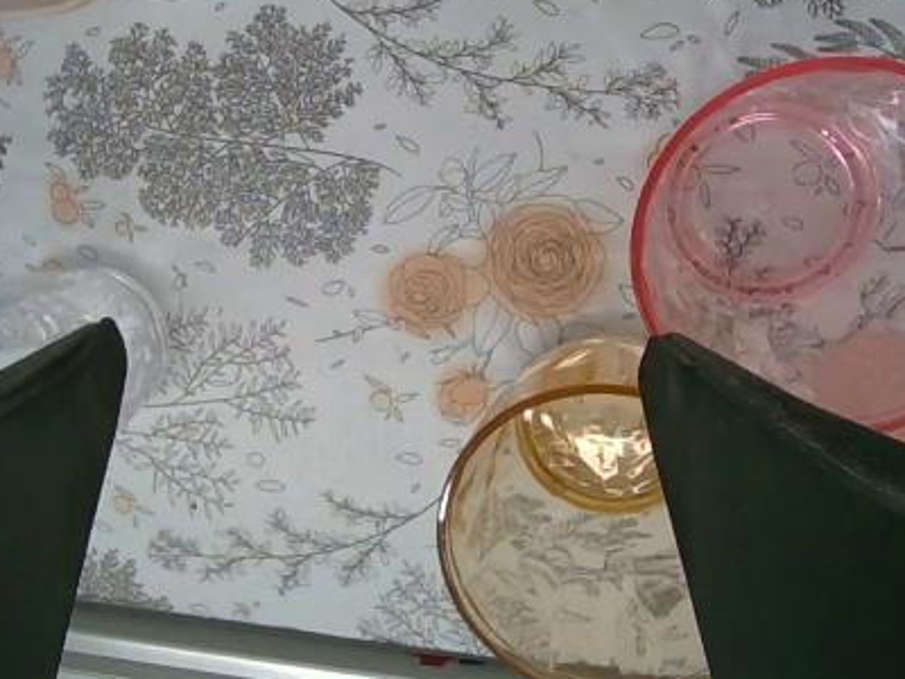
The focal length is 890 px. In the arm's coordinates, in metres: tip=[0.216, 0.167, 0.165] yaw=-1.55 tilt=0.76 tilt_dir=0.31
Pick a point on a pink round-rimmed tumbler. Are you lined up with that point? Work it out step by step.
Pink round-rimmed tumbler: at (842, 229)
Where the gripper would land if lowered vertically: (511, 226)
Offset right in the picture: about 0.101 m
Offset up in the picture: about 0.002 m
Picture right, in the arm's axes = (cos(yaw), sin(yaw)) = (cos(-1.55), sin(-1.55)) = (0.021, -1.000)
Picture up, in the arm's axes = (-sin(yaw), cos(yaw)) = (1.000, 0.021)
Move = offset right * picture right + offset up * picture up = 0.101 * (0.021, -1.000) + 0.002 * (1.000, 0.021) = (0.004, -0.101) m
New position = tip + move = (0.216, 0.167) + (0.004, -0.101) = (0.220, 0.066) m
Length of the move = sqrt(0.004^2 + (-0.101)^2) = 0.101 m
Lined up (within 0.02 m)? 0.101 >= 0.02, so no
